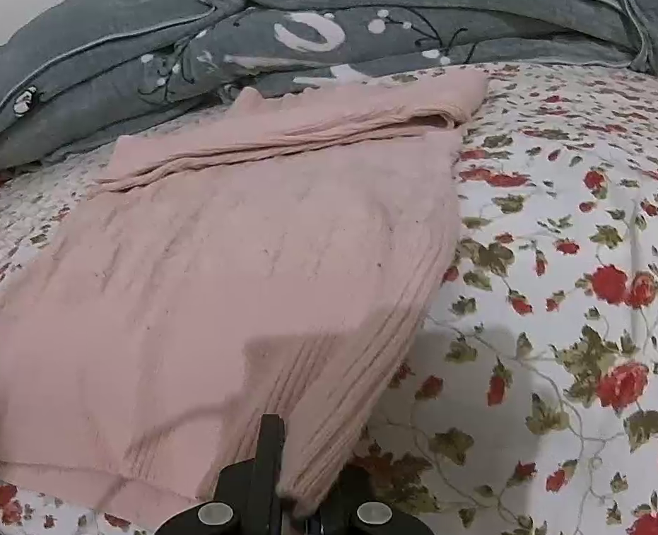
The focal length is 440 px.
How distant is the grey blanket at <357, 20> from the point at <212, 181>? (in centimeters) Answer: 36.5 cm
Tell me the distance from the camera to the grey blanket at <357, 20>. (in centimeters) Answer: 52.8 cm
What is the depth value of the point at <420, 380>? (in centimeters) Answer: 15.5 cm
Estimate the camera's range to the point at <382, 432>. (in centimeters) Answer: 14.8 cm
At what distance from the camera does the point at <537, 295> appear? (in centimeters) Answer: 16.2 cm
